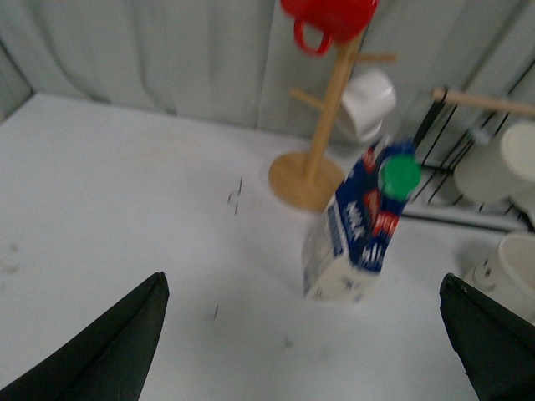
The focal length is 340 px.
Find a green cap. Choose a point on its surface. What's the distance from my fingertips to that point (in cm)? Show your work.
Where the fingertips would meet: at (296, 276), depth ~ 10.2 cm
Green cap: at (399, 173), depth ~ 26.0 cm
Ahead = object depth - fingertip depth = 26.0 - 10.2 = 15.8 cm
Right of the fingertips ~ 9.4 cm
Down from the fingertips ~ -4.7 cm
Distance = sqrt(ahead**2 + right**2 + down**2) = sqrt(15.8**2 + 9.4**2 + (-4.7)**2) = 19.0 cm
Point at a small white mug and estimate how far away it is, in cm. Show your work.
Position in the image: (369, 99)
Opposite edges: (347, 136), (384, 73)
Size in pixels = sqrt((384 - 347)**2 + (136 - 73)**2) = 73 px
True size ~ 9.1 cm
Distance = focal length * true size / size in pixels = 340 * 9.1 / 73 = 42.4 cm
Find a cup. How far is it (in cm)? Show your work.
Position in the image: (496, 171)
Opposite edges: (489, 143), (514, 193)
Size in pixels = sqrt((514 - 489)**2 + (193 - 143)**2) = 56 px
True size ~ 7.2 cm
Distance = focal length * true size / size in pixels = 340 * 7.2 / 56 = 43.7 cm
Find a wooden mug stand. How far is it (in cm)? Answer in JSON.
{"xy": [305, 179], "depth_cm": 51.1}
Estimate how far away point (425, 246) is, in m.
0.477
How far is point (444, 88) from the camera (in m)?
0.416
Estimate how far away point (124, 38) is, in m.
0.473
